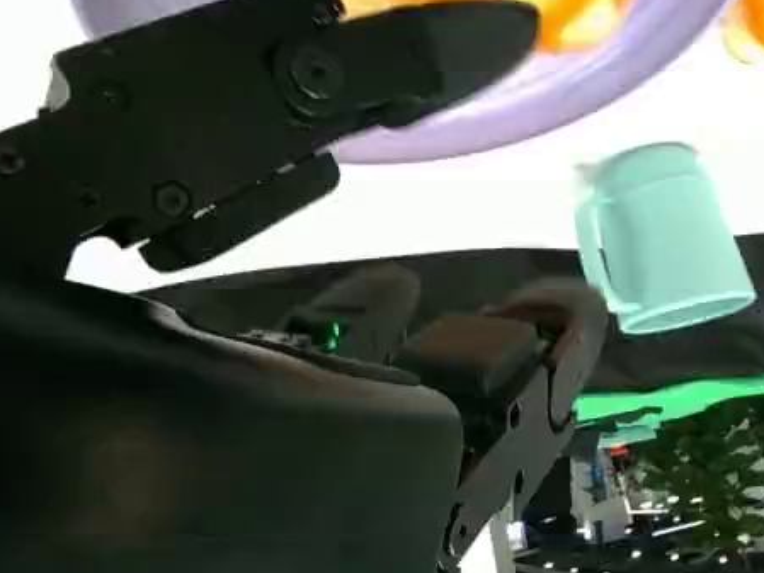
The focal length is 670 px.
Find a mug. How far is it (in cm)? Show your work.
Pixel: (662, 255)
Edges: (583, 271), (722, 215)
Span in the image = sqrt((722 - 583)^2 + (271 - 215)^2) = 150 px
Physical span ≈ 8.5 cm
Depth = focal length * physical span / span in the image = 670 * 8.5 / 150 = 38.0 cm
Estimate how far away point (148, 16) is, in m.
0.186
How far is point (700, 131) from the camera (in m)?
0.376
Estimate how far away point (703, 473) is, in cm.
393.0
